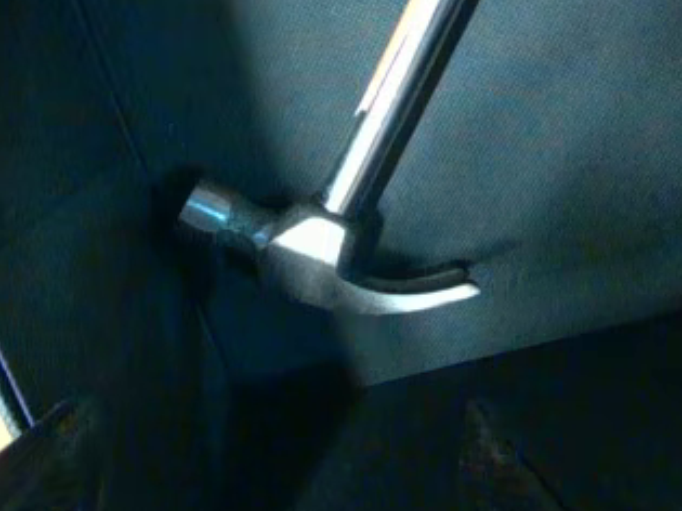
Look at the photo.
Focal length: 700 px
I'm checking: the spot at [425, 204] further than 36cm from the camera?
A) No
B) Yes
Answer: A
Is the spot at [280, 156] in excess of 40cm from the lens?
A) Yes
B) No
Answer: B
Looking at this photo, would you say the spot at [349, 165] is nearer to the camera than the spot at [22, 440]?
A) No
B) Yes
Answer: A
